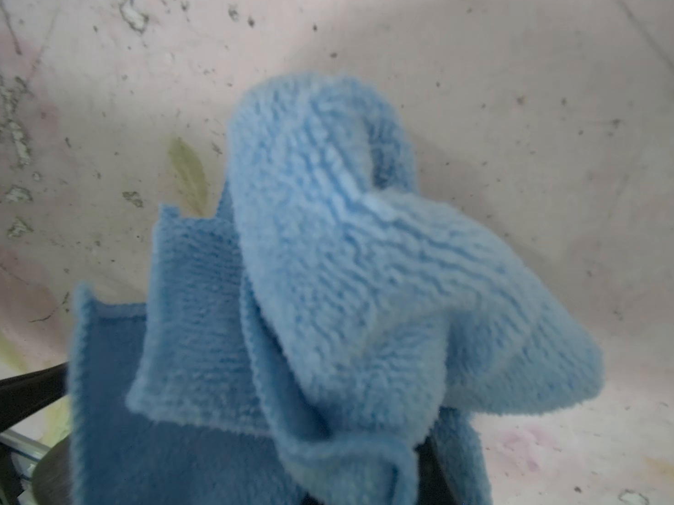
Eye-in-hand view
Prompt: How far from the camera would you say point (614,229) is, in mm? Format: JSON
Response: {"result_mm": 82}

Prompt: Check if point (59,435) is closer to camera than point (552,257). Format: JSON
Response: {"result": false}

Prompt: Checking: how far is point (39,77) from my camera right now, in mm? Format: JSON
Response: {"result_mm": 135}

Prompt: What is the depth value of point (616,233), in mm? Format: JSON
Response: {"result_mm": 82}

